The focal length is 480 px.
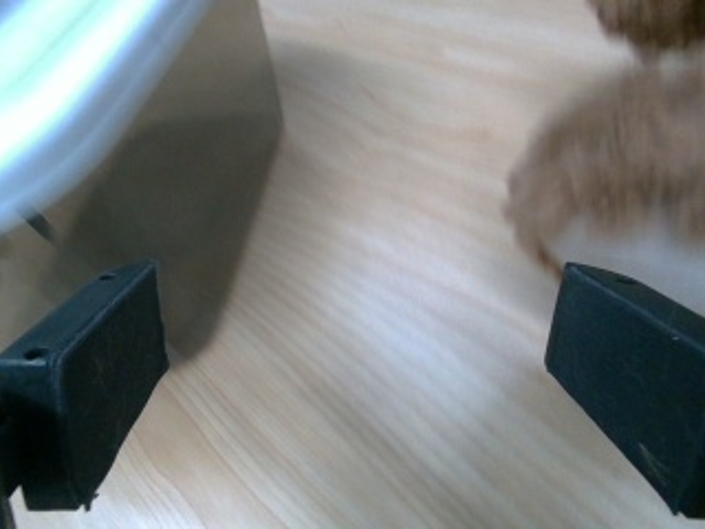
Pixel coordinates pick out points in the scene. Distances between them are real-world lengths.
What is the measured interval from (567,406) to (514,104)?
0.587 ft

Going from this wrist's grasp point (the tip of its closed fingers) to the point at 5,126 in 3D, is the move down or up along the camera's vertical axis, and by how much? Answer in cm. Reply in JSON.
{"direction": "up", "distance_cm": 4.0}

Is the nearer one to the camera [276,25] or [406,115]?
[406,115]

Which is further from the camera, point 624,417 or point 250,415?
point 250,415

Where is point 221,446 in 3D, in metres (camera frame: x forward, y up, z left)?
(0.188, -0.073, 0.053)

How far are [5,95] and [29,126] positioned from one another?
0.045ft

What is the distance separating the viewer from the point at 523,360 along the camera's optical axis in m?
0.193

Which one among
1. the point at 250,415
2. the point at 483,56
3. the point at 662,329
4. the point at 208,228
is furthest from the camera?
the point at 483,56

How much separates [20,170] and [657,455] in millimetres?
137

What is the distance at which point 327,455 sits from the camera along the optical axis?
0.594ft

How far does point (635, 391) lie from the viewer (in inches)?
3.13

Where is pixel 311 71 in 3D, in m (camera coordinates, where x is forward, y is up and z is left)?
(0.345, 0.140, 0.030)

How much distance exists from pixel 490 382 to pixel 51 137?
0.167 metres

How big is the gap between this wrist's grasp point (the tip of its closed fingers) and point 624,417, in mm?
58

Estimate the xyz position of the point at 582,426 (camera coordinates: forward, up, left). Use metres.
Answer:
(0.175, -0.057, -0.080)

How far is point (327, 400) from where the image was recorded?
194mm

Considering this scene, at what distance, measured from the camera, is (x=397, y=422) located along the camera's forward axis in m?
0.185

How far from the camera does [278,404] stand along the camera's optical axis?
0.643 ft

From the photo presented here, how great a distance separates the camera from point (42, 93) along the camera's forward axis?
0.363 feet

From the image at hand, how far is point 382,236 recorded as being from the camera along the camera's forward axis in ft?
0.792

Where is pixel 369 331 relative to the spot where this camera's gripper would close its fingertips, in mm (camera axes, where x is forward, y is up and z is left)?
(97, -23, -9)

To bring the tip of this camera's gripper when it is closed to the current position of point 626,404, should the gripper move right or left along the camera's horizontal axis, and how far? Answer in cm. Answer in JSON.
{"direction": "right", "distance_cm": 4.6}

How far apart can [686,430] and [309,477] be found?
0.135m

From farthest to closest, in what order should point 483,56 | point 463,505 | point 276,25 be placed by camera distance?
point 276,25 → point 483,56 → point 463,505

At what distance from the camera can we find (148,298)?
0.087 meters

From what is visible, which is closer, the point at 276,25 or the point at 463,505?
the point at 463,505

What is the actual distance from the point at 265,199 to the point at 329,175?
3.9cm
